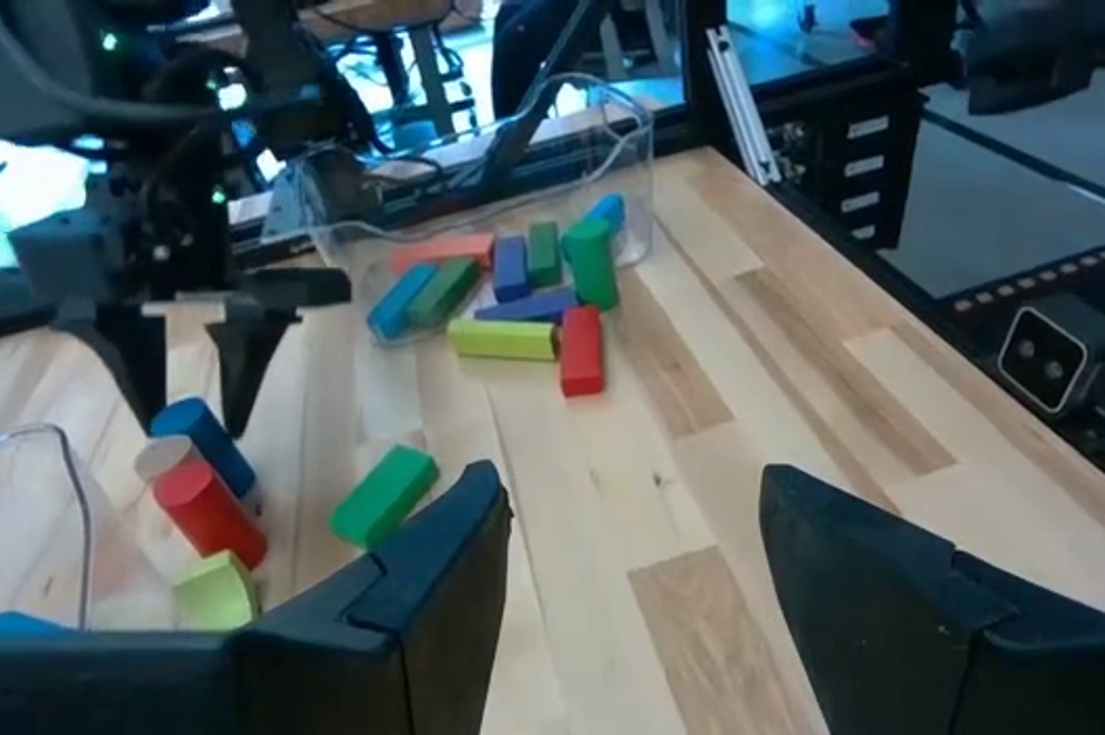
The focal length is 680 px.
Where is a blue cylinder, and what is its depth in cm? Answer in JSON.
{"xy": [186, 418], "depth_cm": 37.0}
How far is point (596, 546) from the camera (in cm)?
33.6
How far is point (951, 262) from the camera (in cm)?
172.2
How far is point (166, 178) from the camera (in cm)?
32.8
